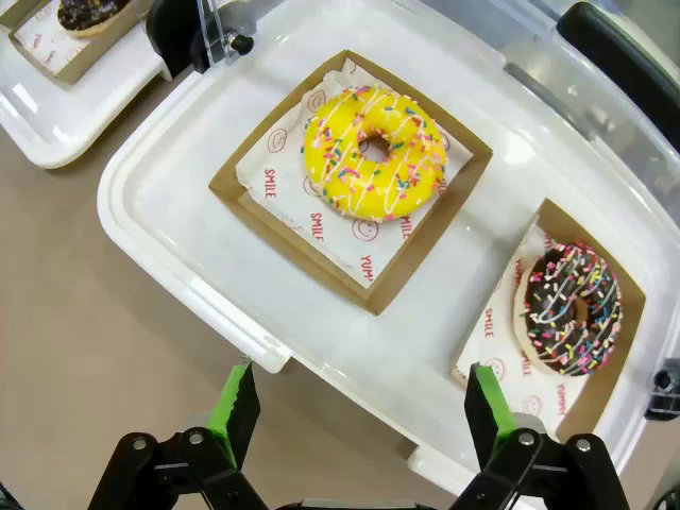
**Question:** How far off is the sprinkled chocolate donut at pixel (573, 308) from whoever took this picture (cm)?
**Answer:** 22.7 centimetres.

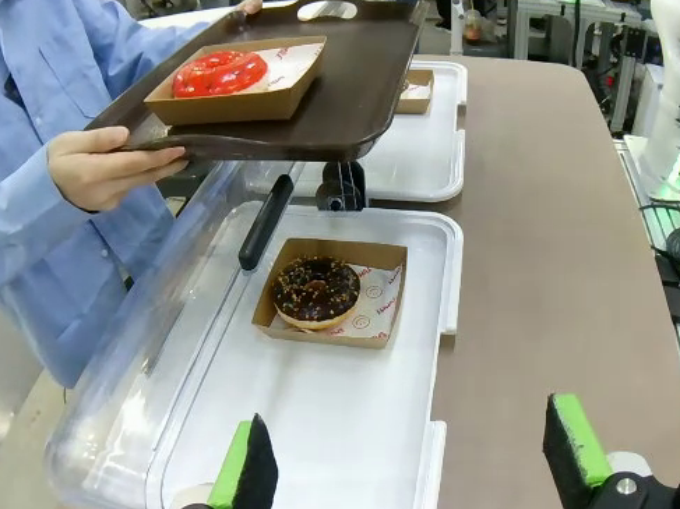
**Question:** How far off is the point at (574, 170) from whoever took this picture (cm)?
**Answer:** 77.0 centimetres.

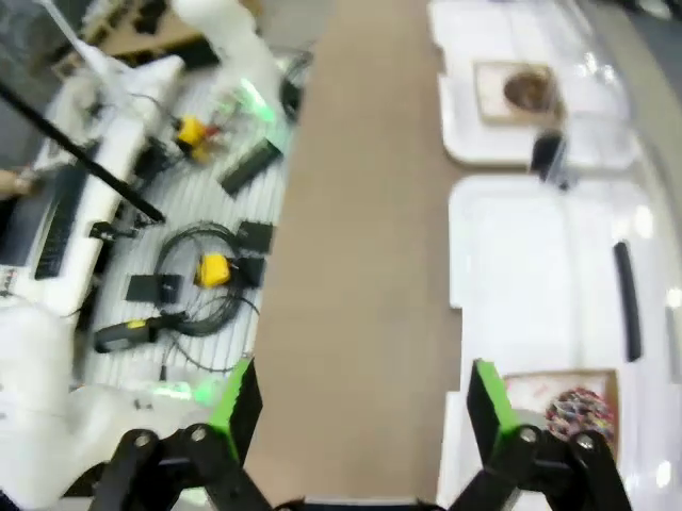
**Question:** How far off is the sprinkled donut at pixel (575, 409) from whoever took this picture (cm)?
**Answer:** 34.3 centimetres.

